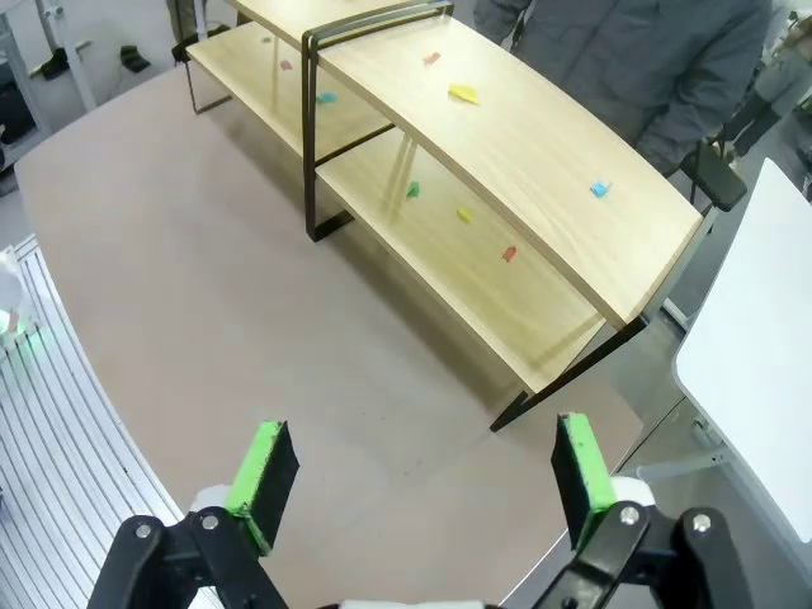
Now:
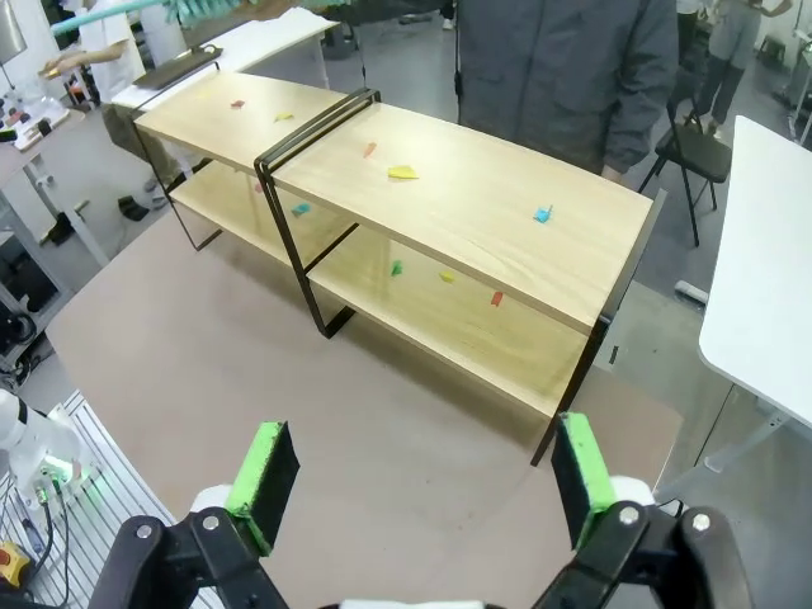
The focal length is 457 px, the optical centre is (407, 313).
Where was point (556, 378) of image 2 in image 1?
[549, 354]
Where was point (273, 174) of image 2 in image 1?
[320, 52]
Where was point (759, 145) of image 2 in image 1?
[779, 193]
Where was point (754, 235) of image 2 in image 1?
[752, 275]
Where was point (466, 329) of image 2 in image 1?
[471, 276]
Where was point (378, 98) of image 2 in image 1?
[450, 11]
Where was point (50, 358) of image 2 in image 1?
[11, 194]
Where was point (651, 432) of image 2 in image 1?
[611, 431]
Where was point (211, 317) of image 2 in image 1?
[194, 188]
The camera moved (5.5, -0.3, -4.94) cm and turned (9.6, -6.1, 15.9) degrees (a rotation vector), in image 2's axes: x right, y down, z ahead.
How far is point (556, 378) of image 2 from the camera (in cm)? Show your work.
Same point in image 1: (549, 354)
Lens distortion: small
Corrected for the turn = (549, 354) rotated by (-9.6, 6.1, -15.9) degrees = (625, 385)
Parallax in x = 625 - 556 = 69 px
Pixels from centre = 625 - 407 = 218 px
Depth = (focal length * move right - pixels from centre * move ahead) / parallax = (457 * 5.5 - 218 * (-4.94)) / 69 = (2513.5 - (-1076.92)) / 69 = 3590.42 / 69 = 52.0 cm
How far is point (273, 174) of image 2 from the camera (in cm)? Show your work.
Same point in image 1: (320, 52)
Lens distortion: too large to triangulate
Depth by eye ≈ 50.6 cm
